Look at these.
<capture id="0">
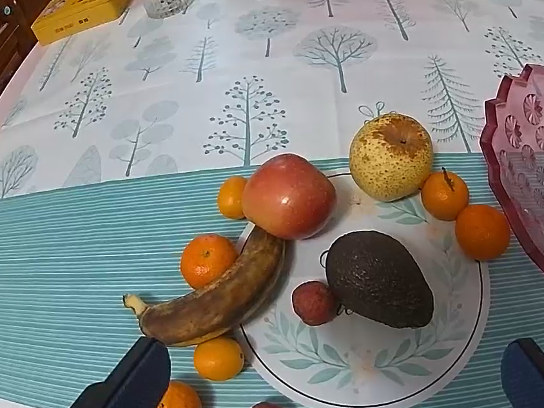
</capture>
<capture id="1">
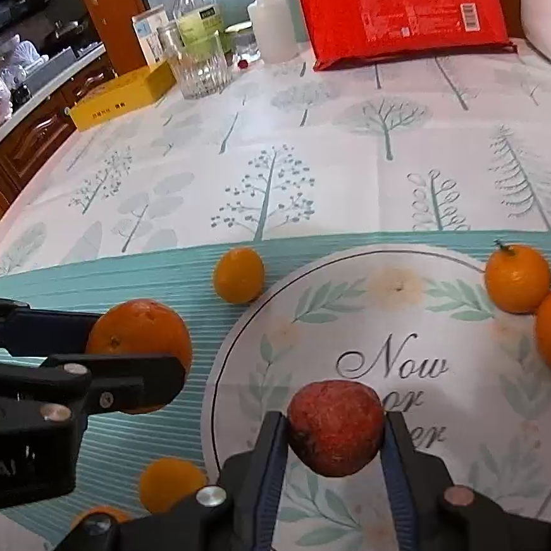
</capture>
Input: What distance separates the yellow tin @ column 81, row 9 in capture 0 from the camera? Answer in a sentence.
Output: Relative to the camera, the yellow tin @ column 81, row 9 in capture 0 sits at a depth of 19.5 inches.
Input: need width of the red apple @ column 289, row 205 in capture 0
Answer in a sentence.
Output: The red apple @ column 289, row 205 in capture 0 is roughly 2.5 inches across.
